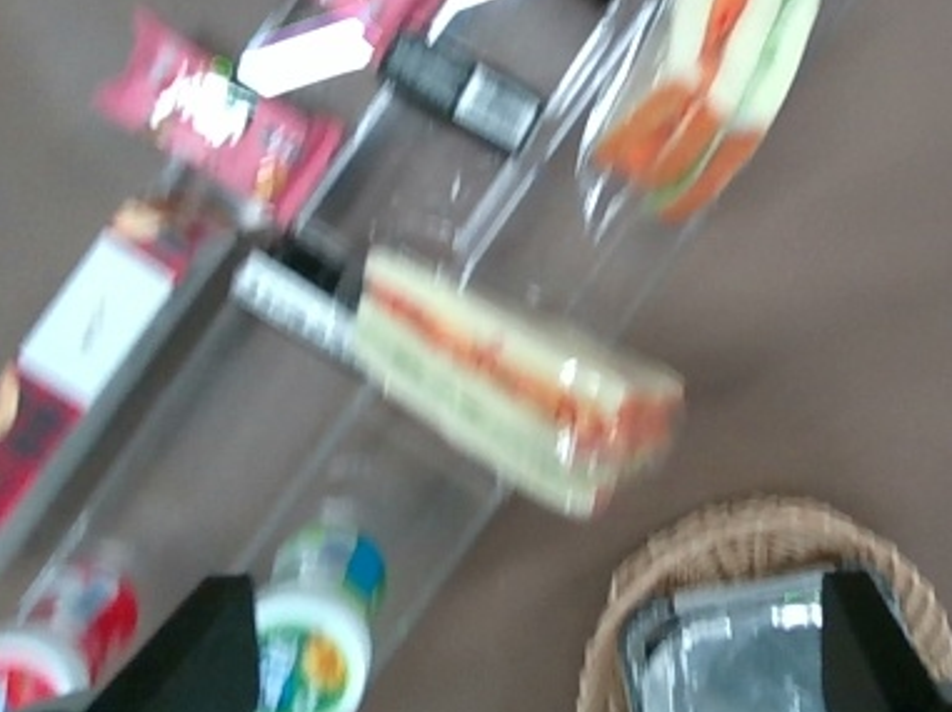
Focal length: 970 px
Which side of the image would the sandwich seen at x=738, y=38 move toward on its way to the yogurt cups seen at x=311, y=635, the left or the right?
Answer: left
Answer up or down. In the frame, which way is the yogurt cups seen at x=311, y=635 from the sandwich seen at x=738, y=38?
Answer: down
